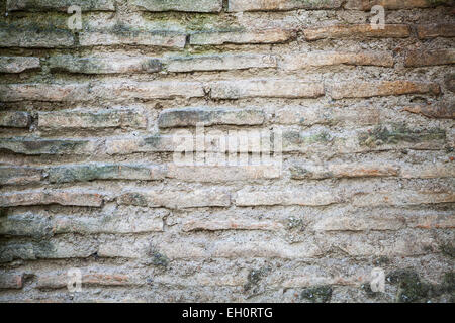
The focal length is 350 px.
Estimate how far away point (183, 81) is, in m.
0.847
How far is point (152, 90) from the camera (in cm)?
83.8
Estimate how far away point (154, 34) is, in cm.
83.6
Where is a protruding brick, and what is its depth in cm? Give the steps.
Location: (104, 172)
Edge pixels: (48, 174), (165, 171)
Apparent size = √((165 - 48)² + (174 - 171)²) = 117 px
Real size ≈ 28.0 cm
Depth = focal length · real size / apparent size = 350 · 28.0 / 117 = 83.8 cm
